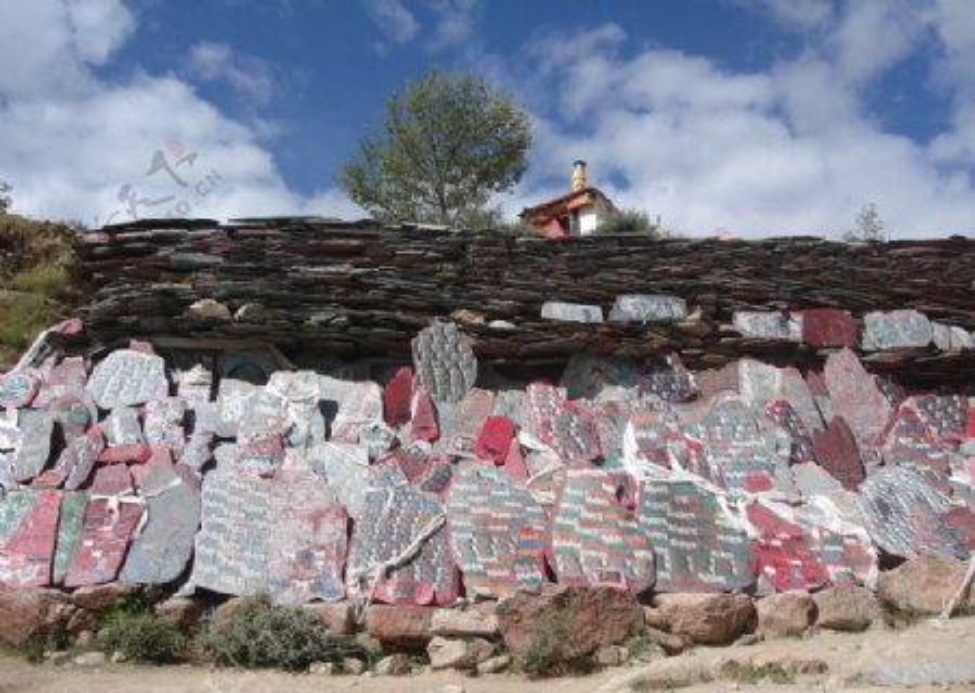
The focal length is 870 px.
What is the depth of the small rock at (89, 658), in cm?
429.7
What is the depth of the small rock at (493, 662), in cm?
443.0
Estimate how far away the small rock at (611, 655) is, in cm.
449.6
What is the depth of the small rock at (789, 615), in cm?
494.9
